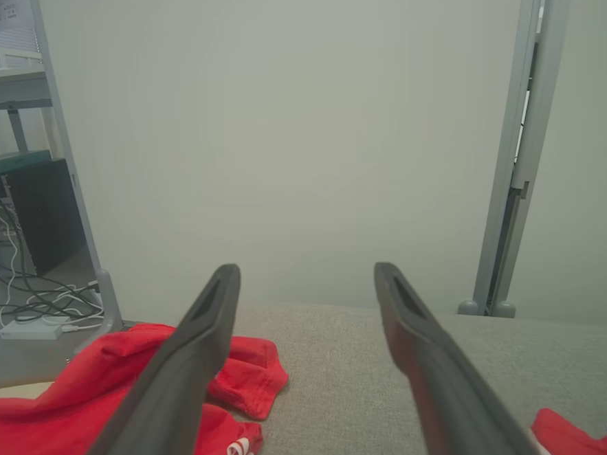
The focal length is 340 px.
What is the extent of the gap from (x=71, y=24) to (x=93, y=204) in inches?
16.18

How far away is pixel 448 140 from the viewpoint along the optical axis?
63.6 centimetres

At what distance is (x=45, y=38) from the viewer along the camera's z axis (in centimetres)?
77.5

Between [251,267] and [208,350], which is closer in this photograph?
[208,350]

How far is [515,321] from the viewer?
435mm

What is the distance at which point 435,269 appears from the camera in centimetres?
72.0

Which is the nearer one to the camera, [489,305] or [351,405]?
[351,405]

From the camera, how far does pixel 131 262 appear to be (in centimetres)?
92.7

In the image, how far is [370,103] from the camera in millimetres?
651

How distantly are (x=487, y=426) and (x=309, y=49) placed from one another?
2.294 feet

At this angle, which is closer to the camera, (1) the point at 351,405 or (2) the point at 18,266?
(1) the point at 351,405

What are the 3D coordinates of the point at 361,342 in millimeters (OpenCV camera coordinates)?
(71, 139, 396)

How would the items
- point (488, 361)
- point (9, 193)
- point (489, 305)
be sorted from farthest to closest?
point (9, 193), point (489, 305), point (488, 361)

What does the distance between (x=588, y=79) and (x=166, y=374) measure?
0.76 metres

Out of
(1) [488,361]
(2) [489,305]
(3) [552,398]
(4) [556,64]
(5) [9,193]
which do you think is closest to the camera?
(3) [552,398]

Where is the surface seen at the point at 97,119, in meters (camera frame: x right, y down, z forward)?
(-0.480, -0.253, 0.808)

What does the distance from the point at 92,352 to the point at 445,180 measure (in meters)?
0.63

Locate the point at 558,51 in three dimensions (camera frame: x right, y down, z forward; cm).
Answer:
(42.8, -29.6, 55.7)

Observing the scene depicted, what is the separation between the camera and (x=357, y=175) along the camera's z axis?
0.70 m

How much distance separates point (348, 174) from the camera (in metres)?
0.70

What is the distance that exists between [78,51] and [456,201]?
87.8 centimetres

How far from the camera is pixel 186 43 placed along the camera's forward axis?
27.65 inches

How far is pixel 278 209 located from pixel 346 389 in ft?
1.64
